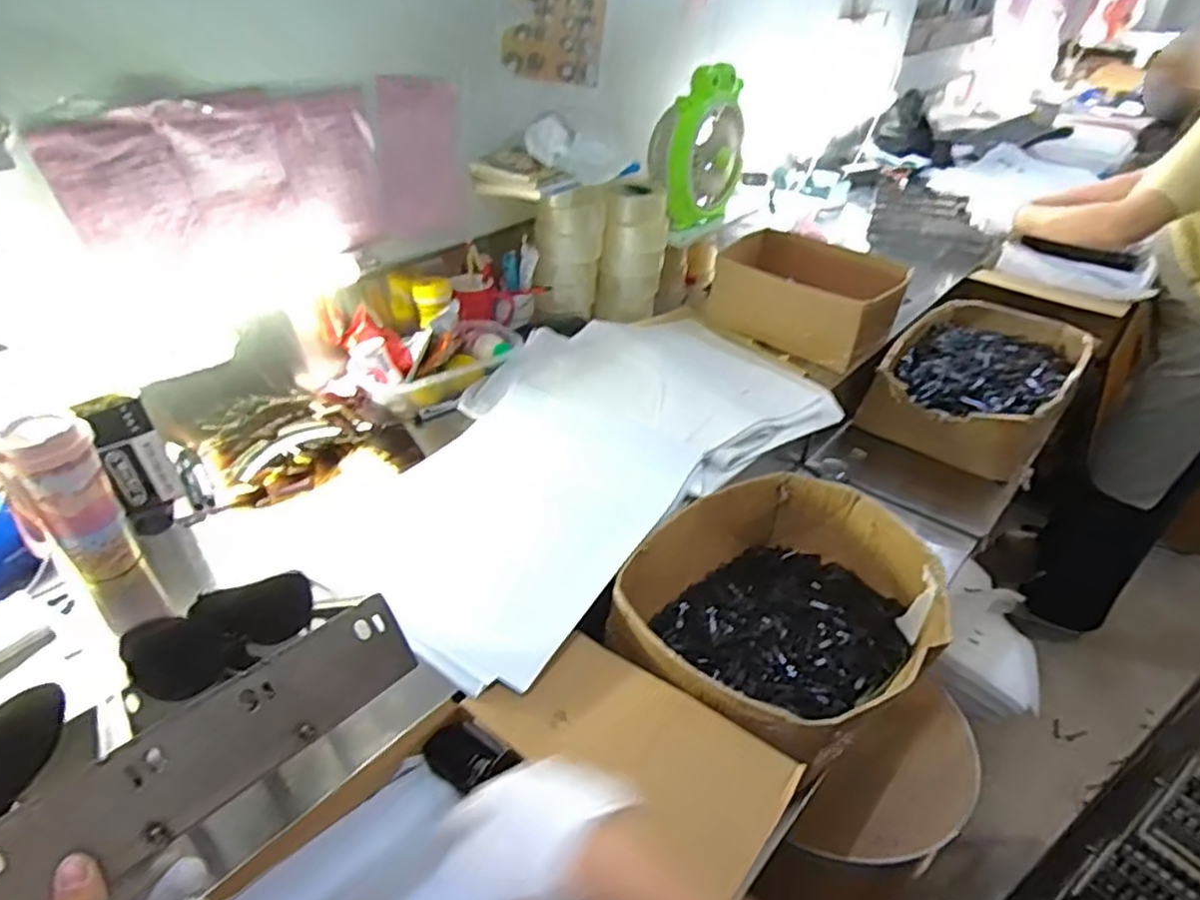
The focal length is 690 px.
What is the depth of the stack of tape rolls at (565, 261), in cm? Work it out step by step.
Edges: (574, 188), (569, 319)
True size ≈ 23.6 cm
Size in pixels = √((574 - 569)² + (319 - 188)²) = 131 px
Depth = focal length × true size / size in pixels = 690 × 23.6 / 131 = 124.3 cm
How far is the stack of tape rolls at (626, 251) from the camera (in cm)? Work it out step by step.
Edges: (641, 182), (624, 323)
True size ≈ 26.6 cm
Size in pixels = √((641 - 624)² + (323 - 182)²) = 142 px
Depth = focal length × true size / size in pixels = 690 × 26.6 / 142 = 129.3 cm
